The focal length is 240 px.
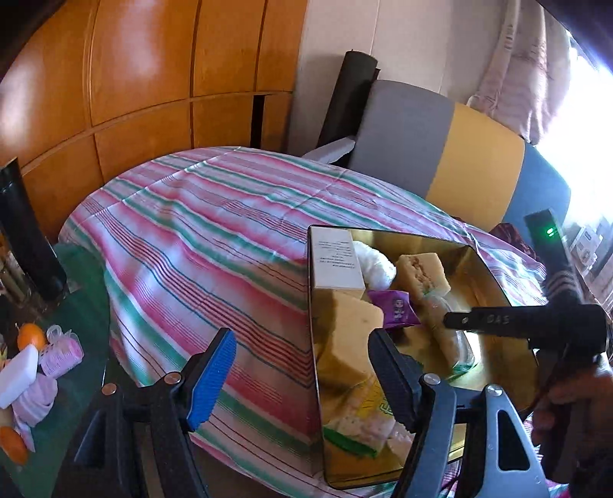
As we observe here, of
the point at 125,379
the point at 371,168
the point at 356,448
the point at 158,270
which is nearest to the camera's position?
the point at 356,448

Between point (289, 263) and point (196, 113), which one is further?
point (196, 113)

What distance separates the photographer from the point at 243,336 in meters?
0.23

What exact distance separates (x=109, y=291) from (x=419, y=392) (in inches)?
12.77

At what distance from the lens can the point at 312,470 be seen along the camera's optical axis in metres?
0.14

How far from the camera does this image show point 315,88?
1.10 m

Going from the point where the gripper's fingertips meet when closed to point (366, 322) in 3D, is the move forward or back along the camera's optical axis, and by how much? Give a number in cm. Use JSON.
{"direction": "forward", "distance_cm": 6.9}

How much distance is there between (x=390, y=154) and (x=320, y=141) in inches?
15.03

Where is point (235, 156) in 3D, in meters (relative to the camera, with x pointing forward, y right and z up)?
(0.585, -0.181, 0.308)

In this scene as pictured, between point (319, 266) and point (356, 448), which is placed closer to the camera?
point (356, 448)

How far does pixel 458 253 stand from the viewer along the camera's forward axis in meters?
0.32

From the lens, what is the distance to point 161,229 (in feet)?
1.08

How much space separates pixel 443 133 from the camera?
742mm

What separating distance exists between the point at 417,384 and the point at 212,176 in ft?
1.78

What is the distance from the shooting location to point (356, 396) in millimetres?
174

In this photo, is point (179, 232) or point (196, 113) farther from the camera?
point (196, 113)

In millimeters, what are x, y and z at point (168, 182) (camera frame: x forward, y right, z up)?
(452, -304, 193)

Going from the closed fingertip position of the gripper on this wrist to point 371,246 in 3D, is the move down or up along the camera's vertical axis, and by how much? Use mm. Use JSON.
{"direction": "up", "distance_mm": 64}

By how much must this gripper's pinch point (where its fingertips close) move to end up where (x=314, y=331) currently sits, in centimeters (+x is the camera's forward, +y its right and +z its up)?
(5.9, 1.1, -1.8)

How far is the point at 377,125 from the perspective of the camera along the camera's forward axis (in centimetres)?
86.6

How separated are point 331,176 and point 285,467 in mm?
549

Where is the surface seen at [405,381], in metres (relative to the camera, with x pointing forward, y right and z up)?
(0.072, 0.038, -0.041)

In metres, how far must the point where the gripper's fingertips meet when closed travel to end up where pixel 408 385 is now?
0.07

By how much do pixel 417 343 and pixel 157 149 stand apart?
882 mm

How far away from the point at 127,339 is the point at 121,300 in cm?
5.3

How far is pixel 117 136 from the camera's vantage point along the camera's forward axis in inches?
17.91

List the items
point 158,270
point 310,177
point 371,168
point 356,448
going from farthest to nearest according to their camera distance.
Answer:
point 371,168
point 310,177
point 158,270
point 356,448
